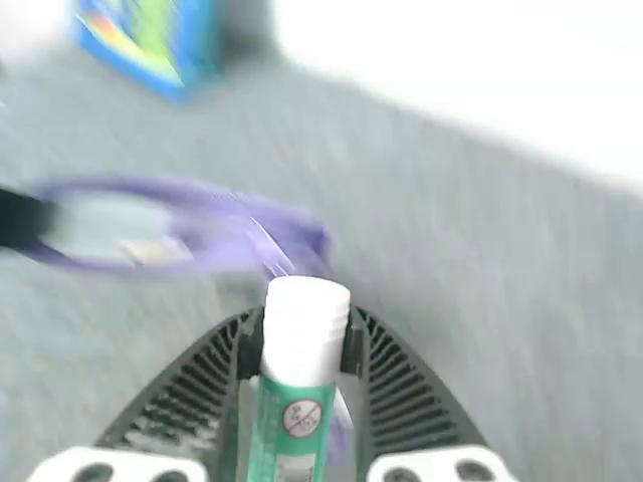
What's the camera depth reading for the white-capped glue stick seen at (292, 403)? Answer in cm. Answer in JSON.
Answer:
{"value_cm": 11.8}
What's the camera depth reading for the surface at (389, 135)? Answer in cm. Answer in JSON.
Answer:
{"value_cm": 49.6}
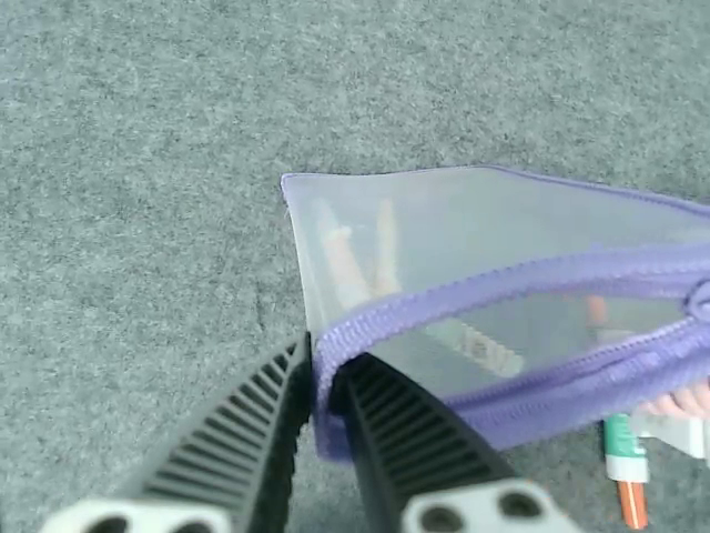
What's the camera depth reading for the pouch seen at (466, 289)? Answer in cm. Answer in JSON.
Answer:
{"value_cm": 10.8}
What's the camera depth reading for the surface at (223, 157)? Answer in cm. Answer in JSON.
Answer:
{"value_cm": 29.7}
